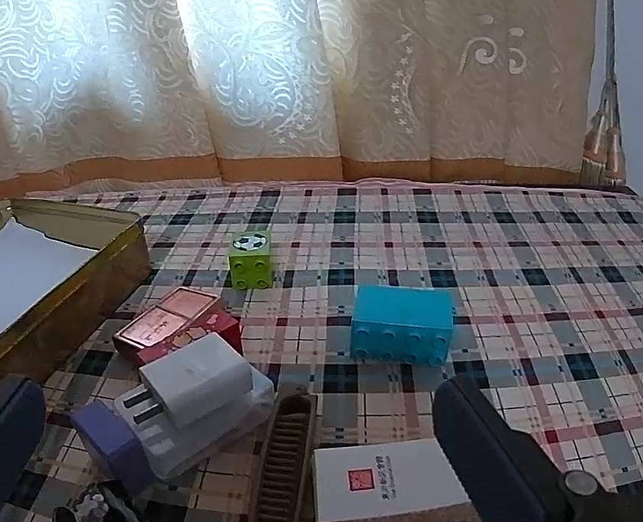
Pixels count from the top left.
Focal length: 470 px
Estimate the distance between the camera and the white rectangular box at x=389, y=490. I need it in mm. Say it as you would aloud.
One hundred eighty-nine millimetres.

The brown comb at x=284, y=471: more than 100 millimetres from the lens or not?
Yes.

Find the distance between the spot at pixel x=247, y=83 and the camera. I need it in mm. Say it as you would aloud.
Four hundred seventy-seven millimetres.

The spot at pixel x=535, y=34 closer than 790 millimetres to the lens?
Yes.

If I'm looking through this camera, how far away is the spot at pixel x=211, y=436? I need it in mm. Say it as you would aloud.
Two hundred twenty-five millimetres.

